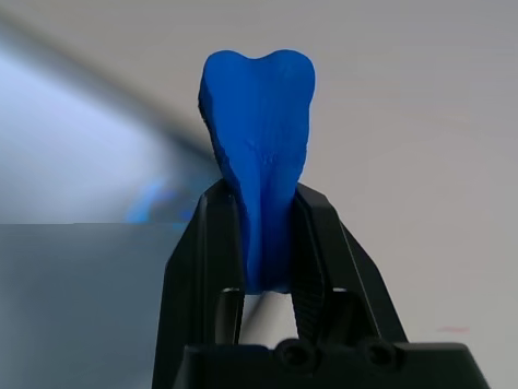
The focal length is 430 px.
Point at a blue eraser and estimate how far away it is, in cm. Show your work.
Pixel: (254, 99)
Edge pixels: (256, 59), (256, 293)
Size in pixels = 293 - 59 = 234 px
True size ≈ 6.6 cm
Depth = focal length × true size / size in pixels = 430 × 6.6 / 234 = 12.1 cm
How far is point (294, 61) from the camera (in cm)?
12.4
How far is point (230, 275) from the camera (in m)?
0.09
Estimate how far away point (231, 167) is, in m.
0.12
